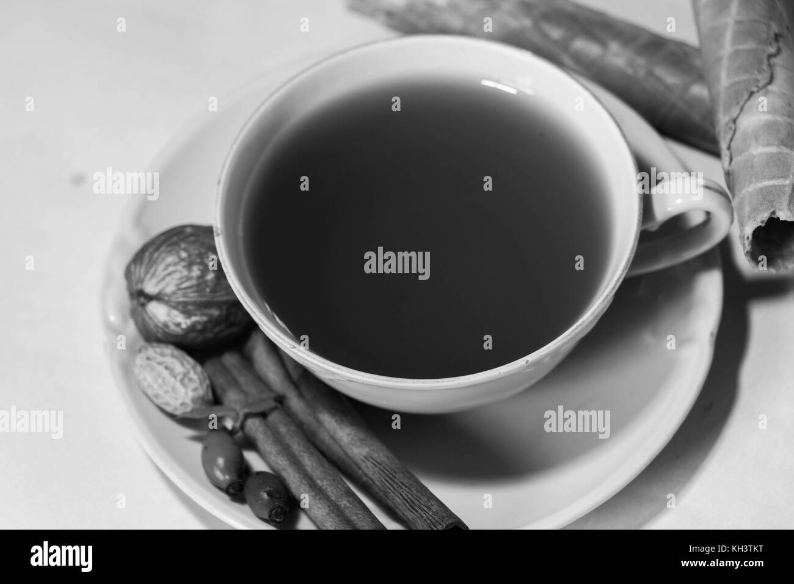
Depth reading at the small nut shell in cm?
31.6

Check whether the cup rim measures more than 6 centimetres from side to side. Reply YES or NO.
YES

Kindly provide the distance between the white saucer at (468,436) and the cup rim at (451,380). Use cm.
3.9

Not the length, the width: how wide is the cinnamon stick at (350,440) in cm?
1.1

